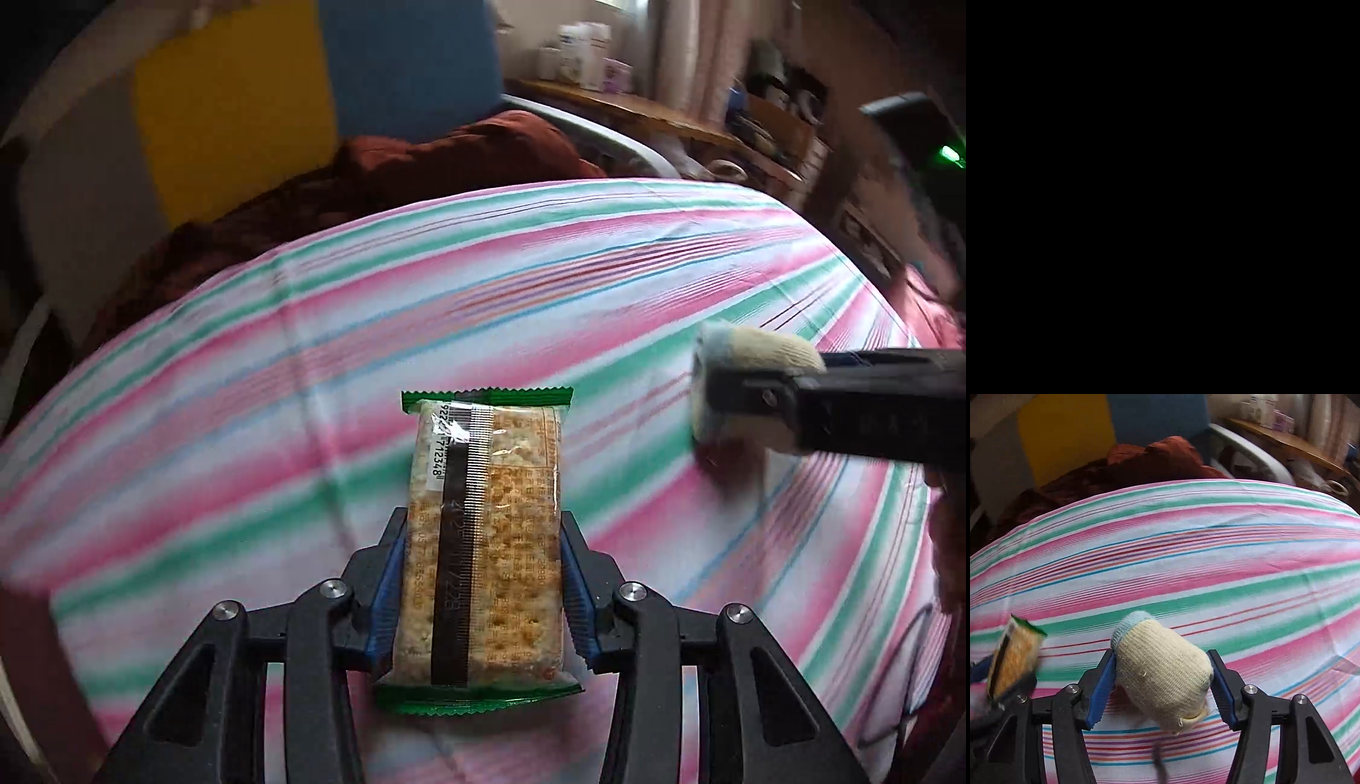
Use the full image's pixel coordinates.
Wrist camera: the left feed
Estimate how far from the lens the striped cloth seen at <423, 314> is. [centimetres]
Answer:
approx. 18.3 centimetres
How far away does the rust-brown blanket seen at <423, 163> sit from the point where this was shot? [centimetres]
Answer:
approx. 33.3 centimetres
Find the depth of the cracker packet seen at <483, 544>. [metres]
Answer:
approx. 0.098 metres
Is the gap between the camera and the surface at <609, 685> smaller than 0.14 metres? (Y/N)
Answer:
Y
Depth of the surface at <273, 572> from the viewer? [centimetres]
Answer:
approx. 11.3 centimetres
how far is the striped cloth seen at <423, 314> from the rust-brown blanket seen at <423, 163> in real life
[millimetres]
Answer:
approx. 277 millimetres
